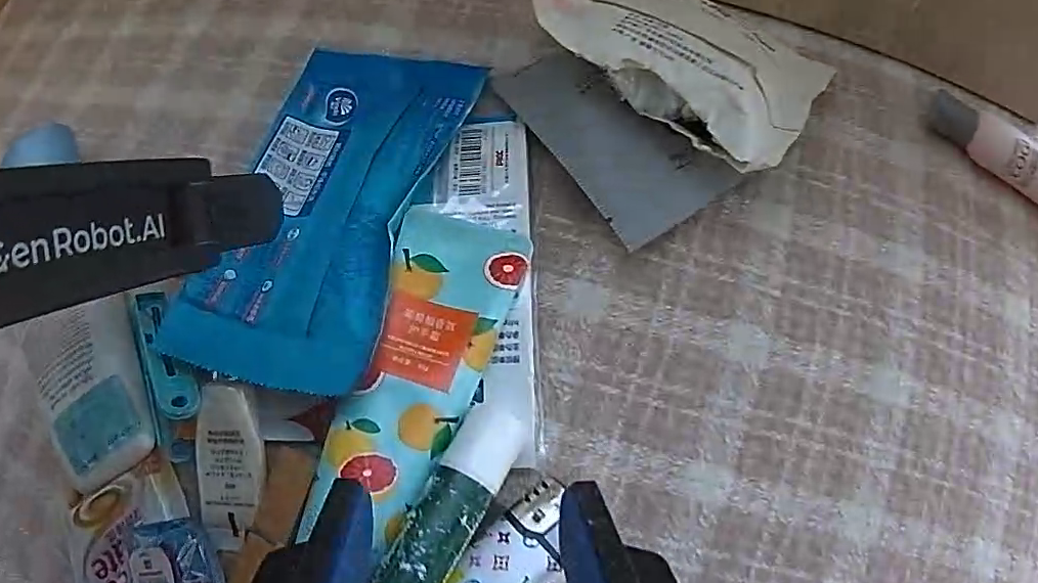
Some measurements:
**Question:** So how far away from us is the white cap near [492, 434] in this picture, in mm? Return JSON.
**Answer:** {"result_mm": 150}

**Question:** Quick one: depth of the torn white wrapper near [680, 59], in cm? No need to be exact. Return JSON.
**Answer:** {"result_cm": 16}

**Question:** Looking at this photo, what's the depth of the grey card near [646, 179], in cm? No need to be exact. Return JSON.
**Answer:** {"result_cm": 17}

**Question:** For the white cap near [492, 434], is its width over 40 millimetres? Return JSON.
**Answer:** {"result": false}

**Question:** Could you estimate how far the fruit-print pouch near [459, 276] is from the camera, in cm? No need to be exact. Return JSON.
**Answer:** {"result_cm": 17}

